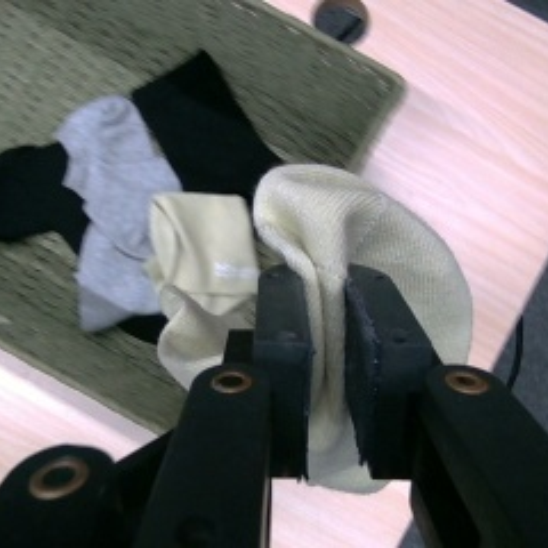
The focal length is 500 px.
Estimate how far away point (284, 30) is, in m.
0.308
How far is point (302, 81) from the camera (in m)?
0.358
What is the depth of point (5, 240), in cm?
39.6
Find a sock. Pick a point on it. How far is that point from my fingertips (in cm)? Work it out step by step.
Where the fingertips would meet: pixel (316, 312), depth ≈ 11.2 cm
Sock: pixel (220, 154), depth ≈ 40.2 cm
Ahead = object depth − fingertip depth = 40.2 − 11.2 = 29.0 cm
Right of the fingertips ≈ -5.5 cm
Down from the fingertips ≈ -10.7 cm
Total distance = √(ahead² + right² + down²) = √(29.0² + (-5.5)² + (-10.7)²) = 31.4 cm
